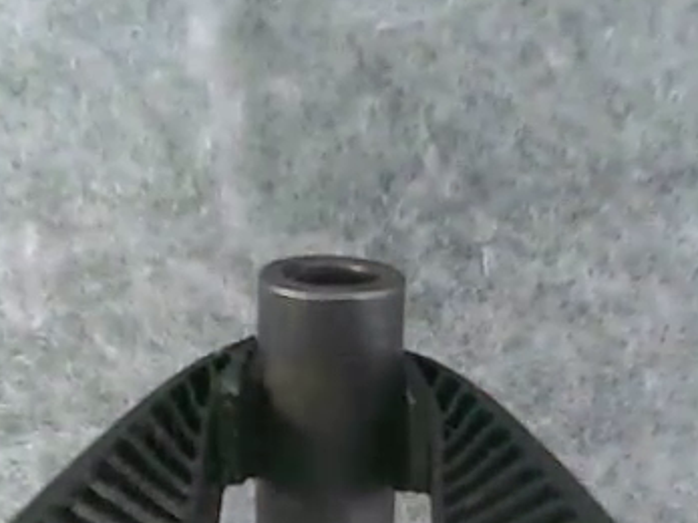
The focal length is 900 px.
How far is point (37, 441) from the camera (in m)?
0.159
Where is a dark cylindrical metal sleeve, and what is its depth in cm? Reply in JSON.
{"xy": [330, 312], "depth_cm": 11.5}
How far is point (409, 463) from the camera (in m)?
0.120
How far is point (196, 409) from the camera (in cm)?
11.6
